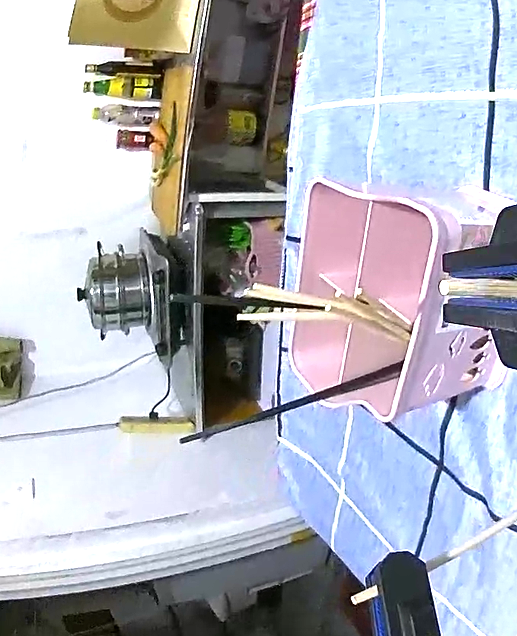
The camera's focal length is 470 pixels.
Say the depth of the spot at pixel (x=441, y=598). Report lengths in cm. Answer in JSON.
{"estimate_cm": 41}
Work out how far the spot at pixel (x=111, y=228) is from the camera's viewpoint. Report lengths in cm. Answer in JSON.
{"estimate_cm": 158}
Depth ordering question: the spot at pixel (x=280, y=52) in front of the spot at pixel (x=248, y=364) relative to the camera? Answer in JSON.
{"estimate": true}
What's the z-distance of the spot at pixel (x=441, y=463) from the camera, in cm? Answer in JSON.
{"estimate_cm": 40}
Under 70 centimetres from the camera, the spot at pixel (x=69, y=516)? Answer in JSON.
{"estimate": false}
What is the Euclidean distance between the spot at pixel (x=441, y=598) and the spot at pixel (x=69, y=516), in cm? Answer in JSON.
{"estimate_cm": 105}
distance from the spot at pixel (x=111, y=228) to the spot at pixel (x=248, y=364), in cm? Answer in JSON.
{"estimate_cm": 67}
